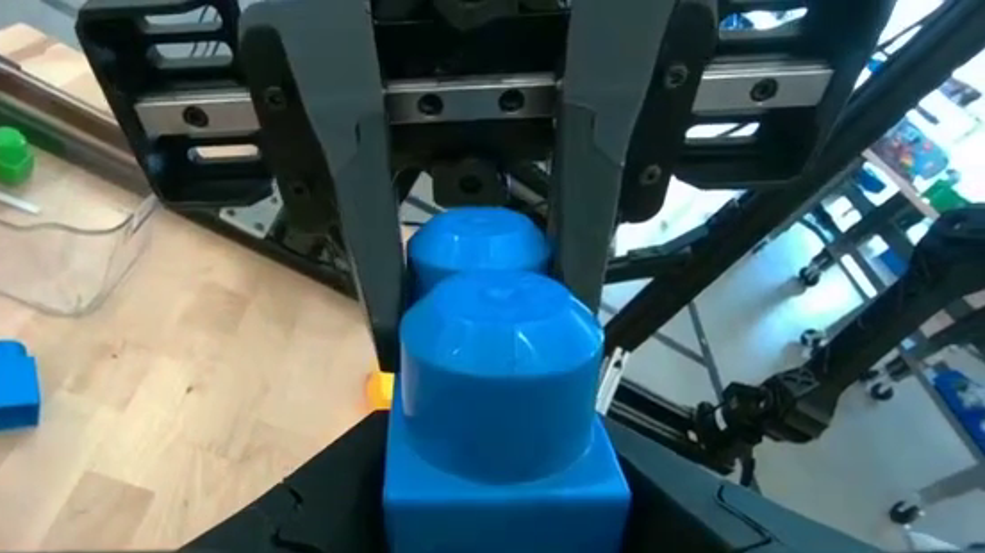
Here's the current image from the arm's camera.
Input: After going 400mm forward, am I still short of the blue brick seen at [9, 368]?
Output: No
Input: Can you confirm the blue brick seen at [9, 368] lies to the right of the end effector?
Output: No
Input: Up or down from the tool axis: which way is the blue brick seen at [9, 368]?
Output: Down
